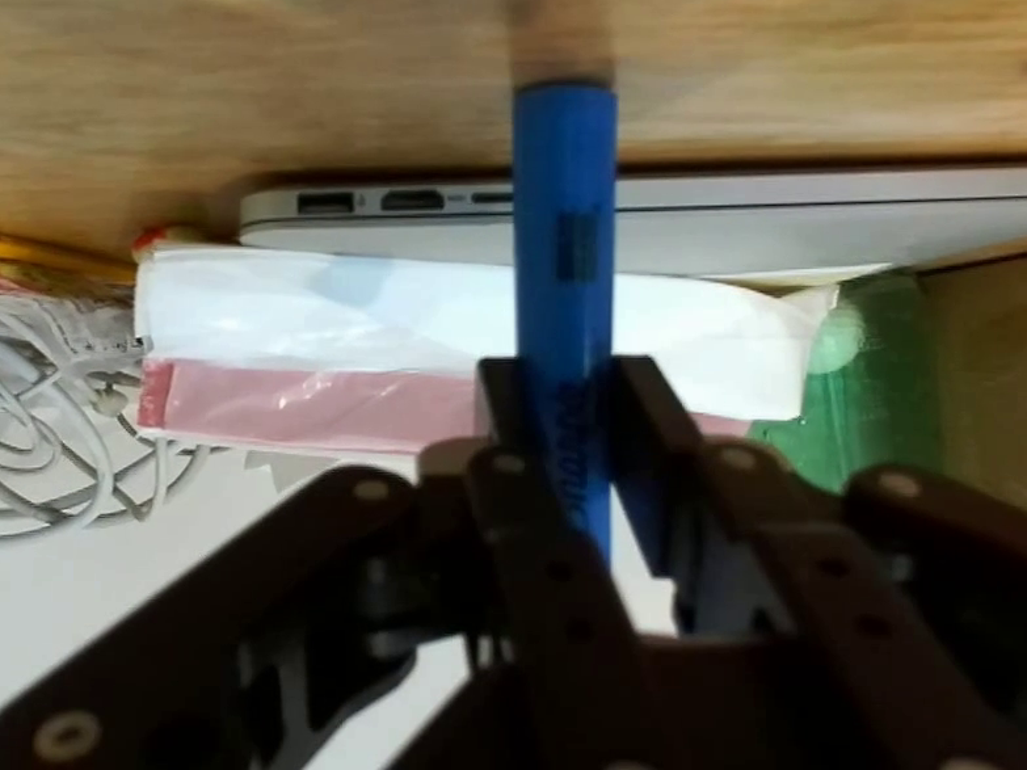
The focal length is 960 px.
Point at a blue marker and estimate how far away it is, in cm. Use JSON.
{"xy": [560, 112], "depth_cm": 15.8}
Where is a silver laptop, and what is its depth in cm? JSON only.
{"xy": [764, 223], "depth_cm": 23.7}
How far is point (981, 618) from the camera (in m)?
0.108
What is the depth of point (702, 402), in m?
0.309
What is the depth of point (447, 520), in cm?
12.2
